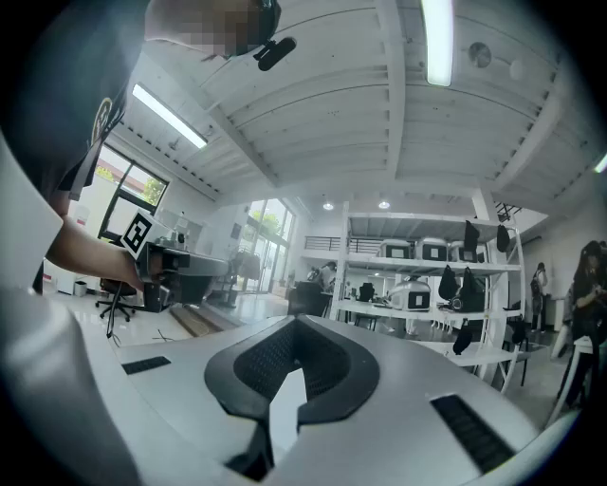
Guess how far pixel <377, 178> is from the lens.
Pixel <377, 178> sits about 192.1 cm away.

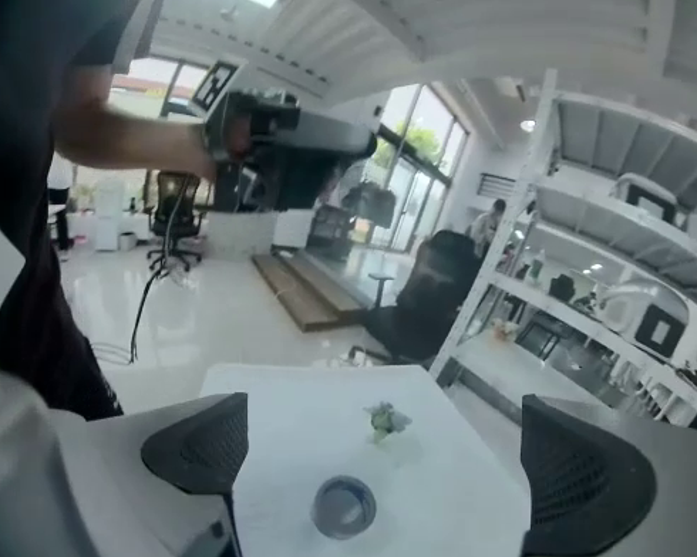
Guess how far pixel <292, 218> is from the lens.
Pixel <292, 218> sits about 310.6 cm away.

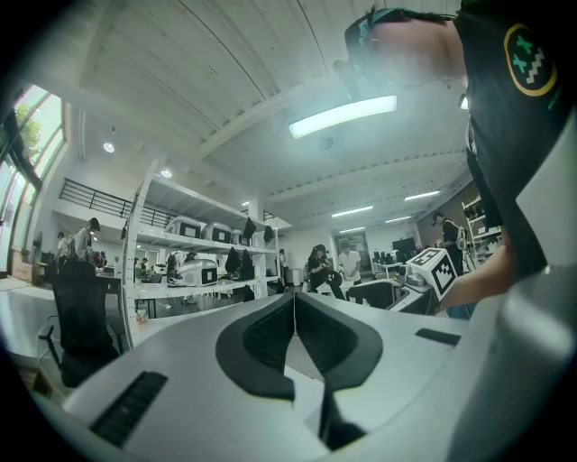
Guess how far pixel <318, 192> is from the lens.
Pixel <318, 192> sits about 337.4 cm away.

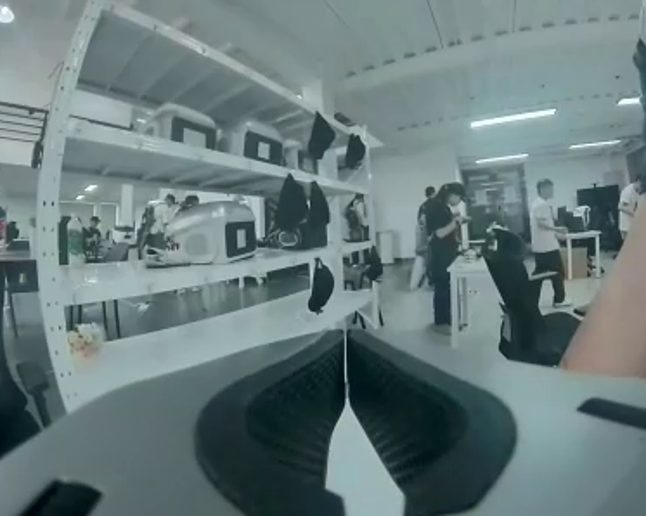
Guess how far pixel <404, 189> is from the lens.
Pixel <404, 189> sits about 530.7 cm away.

